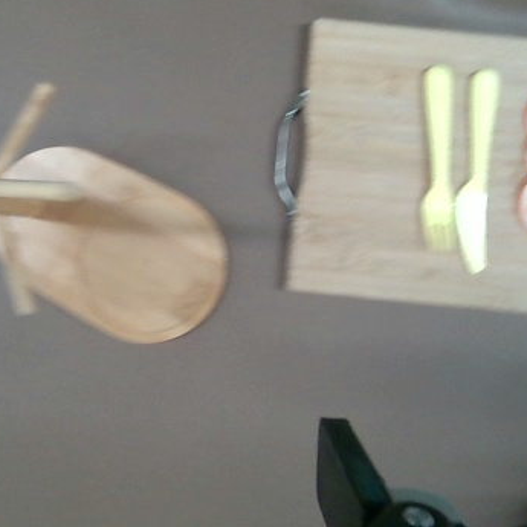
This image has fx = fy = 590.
the bamboo cutting board at column 356, row 237 forward offset from the fingertips along the tool axis (centimeters): 35
in-plane offset from the gripper's centerline to the bamboo cutting board at column 356, row 237 (centimeters; use signs: + is right and down): 16, -2
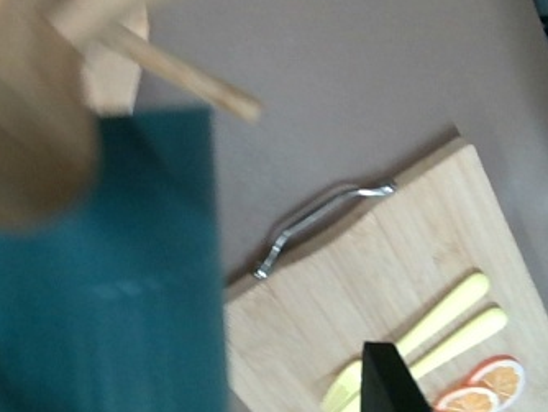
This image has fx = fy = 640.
the bamboo cutting board at column 369, row 283 forward offset from the fingertips along the tool axis (centimeters): 29
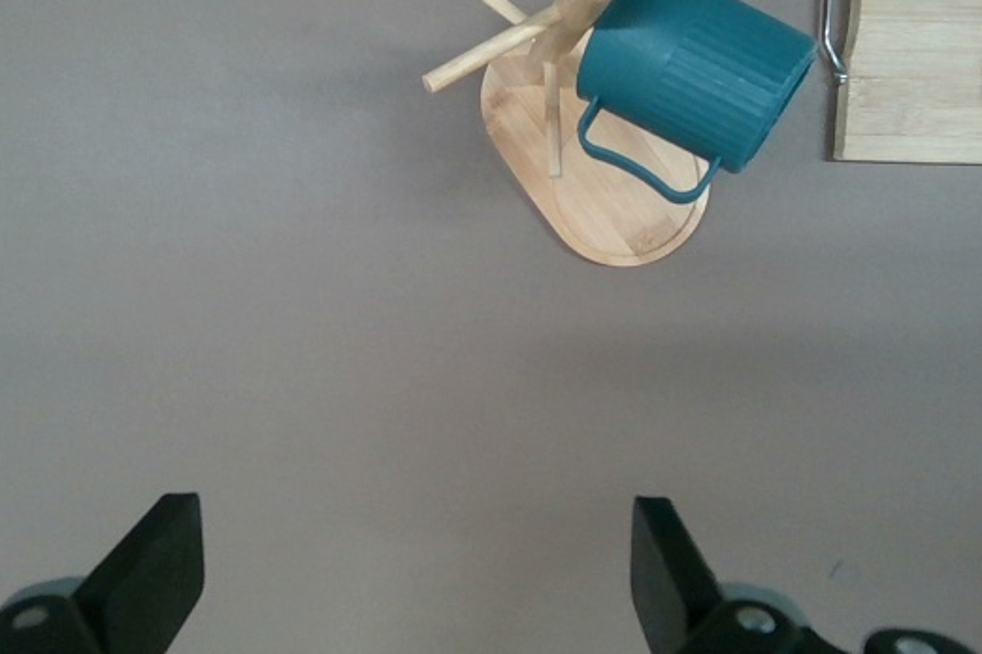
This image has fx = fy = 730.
the cup at column 685, row 59 forward offset from the fingertips along the tool axis (centimeters): 19
